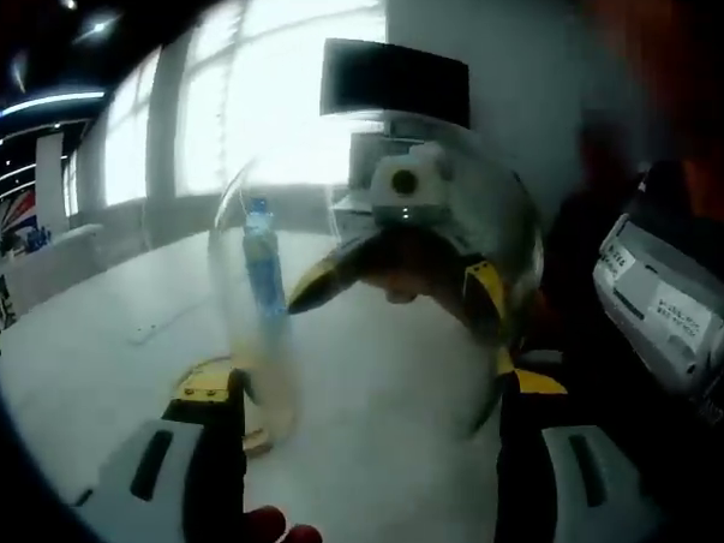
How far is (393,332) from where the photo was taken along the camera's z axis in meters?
0.411

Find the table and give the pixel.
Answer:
(90, 345)

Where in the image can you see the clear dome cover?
(386,267)

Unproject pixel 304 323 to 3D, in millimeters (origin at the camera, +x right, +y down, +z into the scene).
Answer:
(-101, 91, 429)

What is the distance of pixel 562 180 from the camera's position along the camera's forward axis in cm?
96.9

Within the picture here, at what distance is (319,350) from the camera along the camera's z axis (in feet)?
1.197

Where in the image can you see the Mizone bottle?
(263, 267)

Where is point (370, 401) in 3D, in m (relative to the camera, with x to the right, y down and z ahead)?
(0.009, 0.155, 0.273)

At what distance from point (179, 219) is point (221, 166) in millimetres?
690

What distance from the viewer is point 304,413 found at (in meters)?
0.252

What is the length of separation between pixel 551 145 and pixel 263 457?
1.523 meters

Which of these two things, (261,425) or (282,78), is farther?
(282,78)

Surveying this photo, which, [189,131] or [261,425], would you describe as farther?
[189,131]

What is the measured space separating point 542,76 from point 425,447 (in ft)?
5.043

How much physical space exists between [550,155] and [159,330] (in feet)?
5.320

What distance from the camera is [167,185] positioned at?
1681 mm

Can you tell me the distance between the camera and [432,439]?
218mm

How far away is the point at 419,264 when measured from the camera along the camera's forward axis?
0.758 feet

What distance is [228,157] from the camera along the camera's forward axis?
1469 mm
